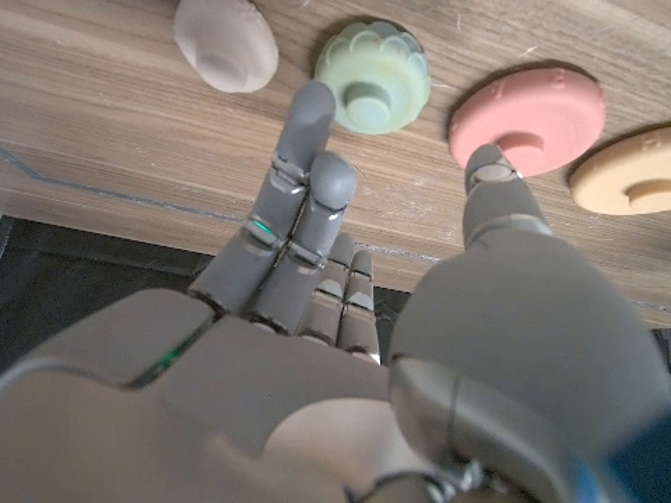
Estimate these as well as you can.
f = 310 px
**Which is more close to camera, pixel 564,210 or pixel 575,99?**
That's pixel 575,99.

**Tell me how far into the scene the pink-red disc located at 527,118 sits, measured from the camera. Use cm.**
17.2 cm.

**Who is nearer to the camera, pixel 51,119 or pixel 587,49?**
Pixel 587,49, it seems.

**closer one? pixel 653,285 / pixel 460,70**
Pixel 460,70 is the nearer one.

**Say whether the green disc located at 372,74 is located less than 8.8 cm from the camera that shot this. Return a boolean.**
False

